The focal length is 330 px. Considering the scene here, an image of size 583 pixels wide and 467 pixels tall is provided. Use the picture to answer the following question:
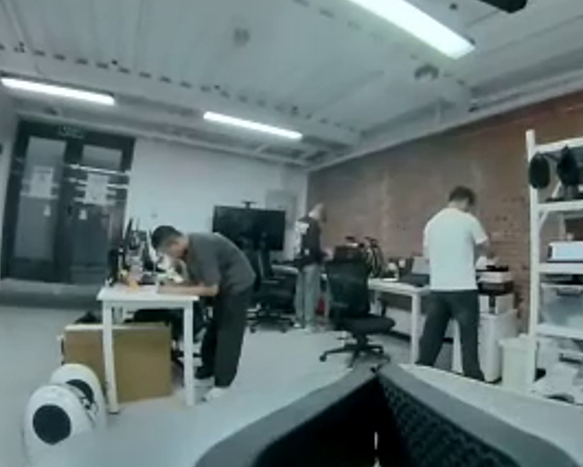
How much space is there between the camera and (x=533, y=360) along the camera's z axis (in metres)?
1.882

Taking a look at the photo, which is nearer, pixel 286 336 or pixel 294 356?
pixel 294 356

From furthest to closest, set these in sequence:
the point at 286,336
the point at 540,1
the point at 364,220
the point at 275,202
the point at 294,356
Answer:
the point at 275,202, the point at 364,220, the point at 286,336, the point at 294,356, the point at 540,1

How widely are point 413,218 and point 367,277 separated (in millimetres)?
1091

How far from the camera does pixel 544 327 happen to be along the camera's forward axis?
5.953 ft

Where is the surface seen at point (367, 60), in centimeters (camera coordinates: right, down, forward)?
(64.5, -160.6, 275.5)

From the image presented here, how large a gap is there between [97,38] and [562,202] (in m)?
4.247

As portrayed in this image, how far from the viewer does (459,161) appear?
10.660ft

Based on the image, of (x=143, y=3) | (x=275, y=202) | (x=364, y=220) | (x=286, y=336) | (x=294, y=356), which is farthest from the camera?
(x=275, y=202)

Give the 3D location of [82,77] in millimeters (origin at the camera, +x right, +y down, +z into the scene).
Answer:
(-2435, -1654, 3377)

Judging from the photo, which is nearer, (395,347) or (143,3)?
(143,3)

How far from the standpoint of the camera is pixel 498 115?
277.6 centimetres

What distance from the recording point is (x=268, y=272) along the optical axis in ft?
17.514

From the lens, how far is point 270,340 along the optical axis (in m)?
3.942

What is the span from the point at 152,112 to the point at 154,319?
2.819 meters

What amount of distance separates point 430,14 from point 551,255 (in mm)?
1926

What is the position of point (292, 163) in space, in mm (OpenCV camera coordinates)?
(-3, -1267, 5984)

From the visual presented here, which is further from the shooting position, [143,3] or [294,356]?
[294,356]

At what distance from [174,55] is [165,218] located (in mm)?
2639

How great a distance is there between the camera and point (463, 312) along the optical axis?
7.472 feet

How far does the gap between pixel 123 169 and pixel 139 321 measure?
3150mm

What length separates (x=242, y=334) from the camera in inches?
94.36

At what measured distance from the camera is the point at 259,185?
5.795 metres
